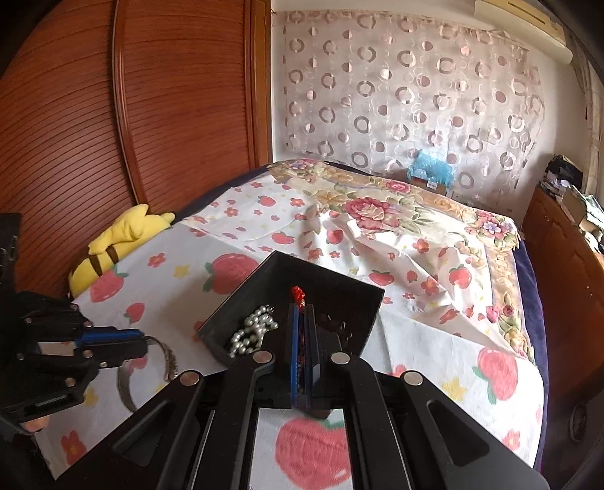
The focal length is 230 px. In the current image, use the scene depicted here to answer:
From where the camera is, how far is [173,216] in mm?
793

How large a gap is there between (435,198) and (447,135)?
2.742 ft

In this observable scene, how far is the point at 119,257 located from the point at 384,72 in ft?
6.46

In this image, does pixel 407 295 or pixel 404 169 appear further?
pixel 404 169

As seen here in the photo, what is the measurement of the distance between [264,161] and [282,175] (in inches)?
42.52

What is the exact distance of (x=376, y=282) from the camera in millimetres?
634

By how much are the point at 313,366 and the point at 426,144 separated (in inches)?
77.44

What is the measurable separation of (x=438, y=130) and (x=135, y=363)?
204.8cm

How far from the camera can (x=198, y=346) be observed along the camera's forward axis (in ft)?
0.73

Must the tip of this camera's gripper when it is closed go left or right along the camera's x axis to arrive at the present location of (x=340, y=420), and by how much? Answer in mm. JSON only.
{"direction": "right", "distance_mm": 34}

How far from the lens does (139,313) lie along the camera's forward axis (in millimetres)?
248

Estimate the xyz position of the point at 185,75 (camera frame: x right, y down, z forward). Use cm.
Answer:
(-46.7, -72.2, 64.3)

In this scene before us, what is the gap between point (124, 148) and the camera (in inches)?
22.43

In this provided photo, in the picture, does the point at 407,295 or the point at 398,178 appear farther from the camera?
the point at 398,178

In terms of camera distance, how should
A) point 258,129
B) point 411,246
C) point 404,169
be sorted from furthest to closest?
point 404,169 → point 258,129 → point 411,246

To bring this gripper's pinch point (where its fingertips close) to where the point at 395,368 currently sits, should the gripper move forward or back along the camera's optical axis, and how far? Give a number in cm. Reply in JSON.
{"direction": "forward", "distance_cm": 7.3}

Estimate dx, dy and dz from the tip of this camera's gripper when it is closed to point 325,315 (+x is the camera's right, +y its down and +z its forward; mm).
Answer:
(24, 25, 99)

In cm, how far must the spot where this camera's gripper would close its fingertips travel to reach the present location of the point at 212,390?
7.3

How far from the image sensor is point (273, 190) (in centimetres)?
102.4

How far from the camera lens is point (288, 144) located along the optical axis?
207.8 cm

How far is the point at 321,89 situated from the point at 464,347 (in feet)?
6.75

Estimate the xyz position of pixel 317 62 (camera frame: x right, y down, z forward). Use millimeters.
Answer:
(137, -1608, 1455)

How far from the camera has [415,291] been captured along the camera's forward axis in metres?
0.58

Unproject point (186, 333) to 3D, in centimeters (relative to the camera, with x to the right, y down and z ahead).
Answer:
(-13.1, 9.1, 23.3)

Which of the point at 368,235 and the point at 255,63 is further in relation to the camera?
the point at 255,63

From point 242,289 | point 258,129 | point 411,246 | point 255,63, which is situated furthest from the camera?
point 258,129

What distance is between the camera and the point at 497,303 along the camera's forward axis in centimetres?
55.7
